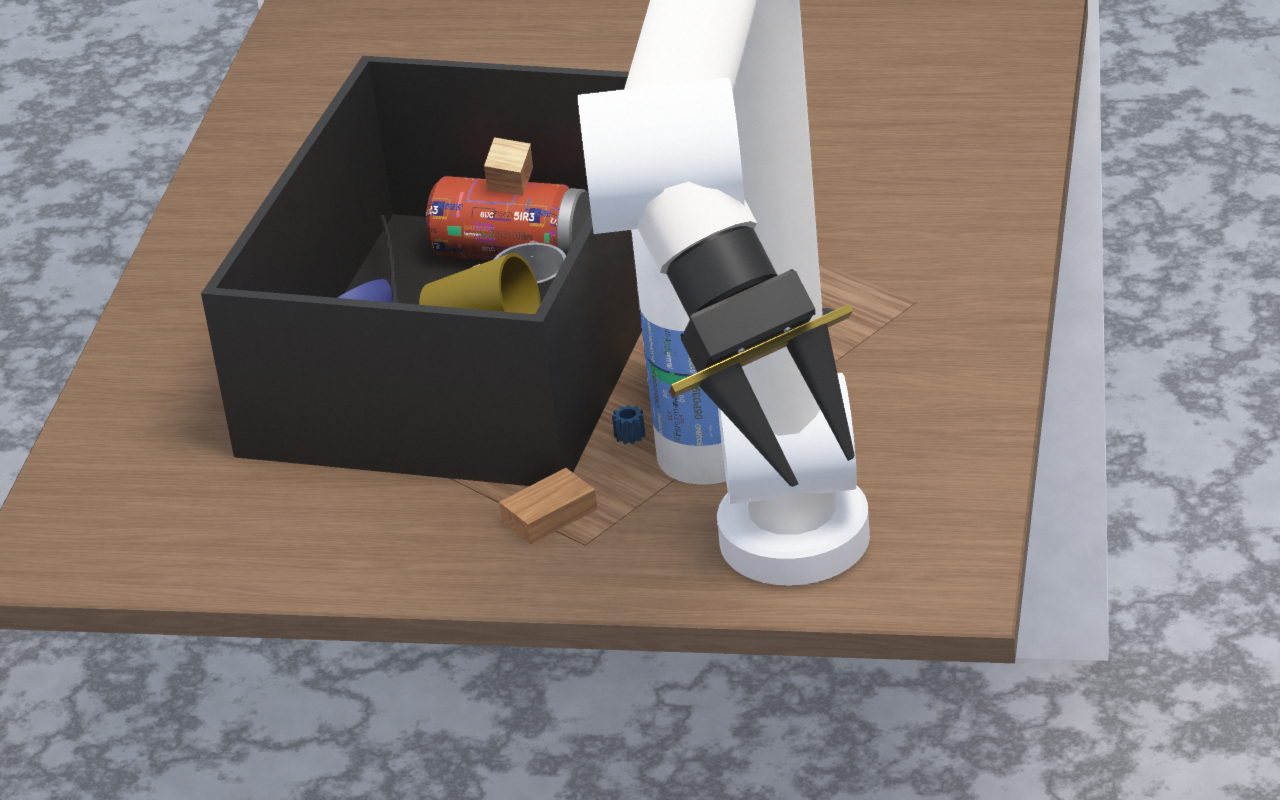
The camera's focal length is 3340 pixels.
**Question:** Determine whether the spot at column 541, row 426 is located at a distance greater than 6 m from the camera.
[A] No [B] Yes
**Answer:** [A] No

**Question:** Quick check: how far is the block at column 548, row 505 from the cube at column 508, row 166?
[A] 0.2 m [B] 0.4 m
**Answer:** [B] 0.4 m

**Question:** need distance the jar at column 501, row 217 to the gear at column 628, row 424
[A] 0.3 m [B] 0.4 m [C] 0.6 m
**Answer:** [A] 0.3 m

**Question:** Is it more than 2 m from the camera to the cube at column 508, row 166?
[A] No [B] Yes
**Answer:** [B] Yes

